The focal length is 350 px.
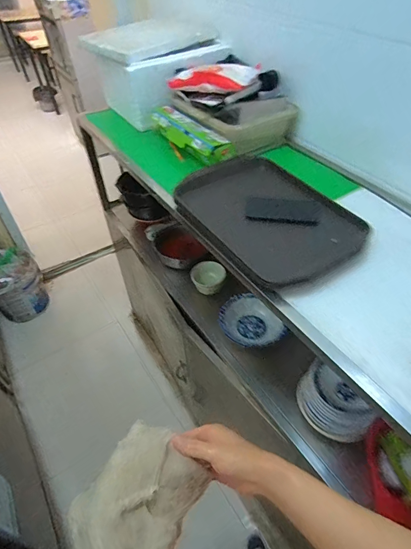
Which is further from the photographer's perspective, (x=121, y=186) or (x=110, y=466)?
(x=121, y=186)

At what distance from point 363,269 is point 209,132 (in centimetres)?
58.9

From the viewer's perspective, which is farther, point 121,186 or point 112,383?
point 112,383

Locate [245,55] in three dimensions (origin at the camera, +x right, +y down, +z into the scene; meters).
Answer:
(0.146, -0.792, 1.253)

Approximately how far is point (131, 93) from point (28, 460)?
4.163 feet

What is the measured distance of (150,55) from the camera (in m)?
1.088

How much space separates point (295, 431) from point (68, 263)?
182.6cm

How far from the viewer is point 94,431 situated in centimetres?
153.6

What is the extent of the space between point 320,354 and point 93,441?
128.0 centimetres

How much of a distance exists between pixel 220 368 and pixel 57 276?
1.578m

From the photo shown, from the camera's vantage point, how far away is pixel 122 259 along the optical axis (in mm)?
1694

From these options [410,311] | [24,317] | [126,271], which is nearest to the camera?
[410,311]

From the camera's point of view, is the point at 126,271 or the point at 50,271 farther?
the point at 50,271

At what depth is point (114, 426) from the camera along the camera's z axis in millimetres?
1555

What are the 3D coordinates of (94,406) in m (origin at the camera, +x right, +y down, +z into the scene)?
(-0.507, 0.604, 1.624)

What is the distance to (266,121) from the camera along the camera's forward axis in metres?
1.038

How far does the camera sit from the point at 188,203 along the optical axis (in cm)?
81.7

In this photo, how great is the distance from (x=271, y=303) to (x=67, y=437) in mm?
1281

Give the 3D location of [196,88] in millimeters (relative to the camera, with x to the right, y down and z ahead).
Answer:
(-25, -544, 1022)

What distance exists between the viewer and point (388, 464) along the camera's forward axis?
725 millimetres

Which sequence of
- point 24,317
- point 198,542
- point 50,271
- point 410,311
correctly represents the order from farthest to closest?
point 50,271 → point 24,317 → point 198,542 → point 410,311

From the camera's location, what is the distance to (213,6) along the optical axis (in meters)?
1.296

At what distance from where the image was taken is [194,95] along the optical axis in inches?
41.21
